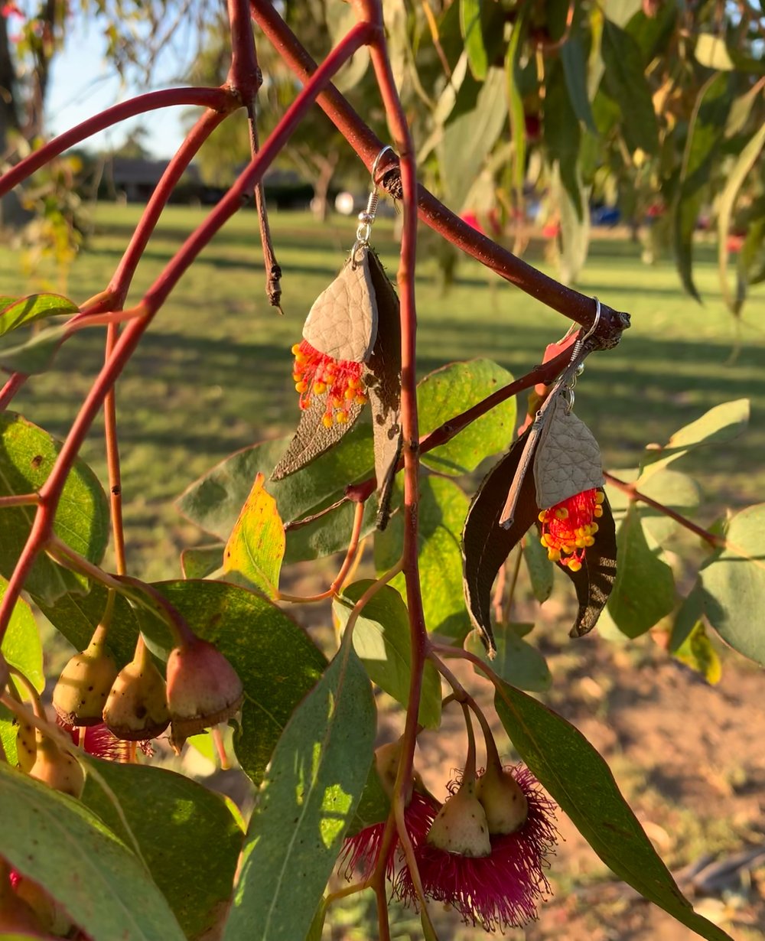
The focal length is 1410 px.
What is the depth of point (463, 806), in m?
0.278
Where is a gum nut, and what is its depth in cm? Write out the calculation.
Position in the image: (461, 825)
Edge pixels: (461, 855), (463, 784)
Size in the image = sqrt((463 - 461)^2 + (855 - 784)^2) = 71 px
Physical size ≈ 1.4 cm
Depth = focal length * physical size / size in the image = 1410 * 1.4 / 71 = 27.8 cm
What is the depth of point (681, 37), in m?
0.608
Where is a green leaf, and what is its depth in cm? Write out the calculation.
Position in the image: (698, 168)
Edge pixels: (684, 287), (718, 73)
Size in the image = sqrt((718 - 684)^2 + (287 - 73)^2) = 217 px
Physical size ≈ 9.1 cm
Depth = focal length * physical size / size in the image = 1410 * 9.1 / 217 = 59.1 cm
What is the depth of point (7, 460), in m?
0.286
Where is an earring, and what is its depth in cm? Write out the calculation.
Position in the image: (350, 363)
Edge pixels: (379, 524), (387, 146)
Size in the image = sqrt((387 - 379)^2 + (524 - 146)^2) = 378 px
Physical size ≈ 7.2 cm
Depth = focal length * physical size / size in the image = 1410 * 7.2 / 378 = 26.9 cm
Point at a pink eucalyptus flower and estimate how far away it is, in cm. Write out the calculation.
Position in the image: (494, 872)
Edge pixels: (413, 904), (555, 825)
Size in the image = sqrt((555 - 413)^2 + (904 - 825)^2) = 162 px
Physical size ≈ 3.4 cm
Depth = focal length * physical size / size in the image = 1410 * 3.4 / 162 = 29.6 cm
